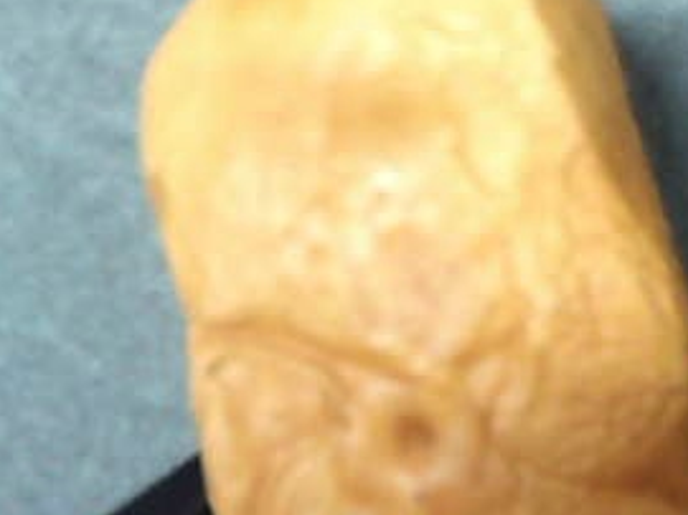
| point (x=67, y=201) distance from the potato located at (x=443, y=343) | 75 millimetres |
| point (x=445, y=156) depth | 99 millimetres |
| sensor-to-potato located at (x=443, y=343) distance | 98 millimetres |
| point (x=67, y=201) vs point (x=483, y=450) depth delta | 59 millimetres |
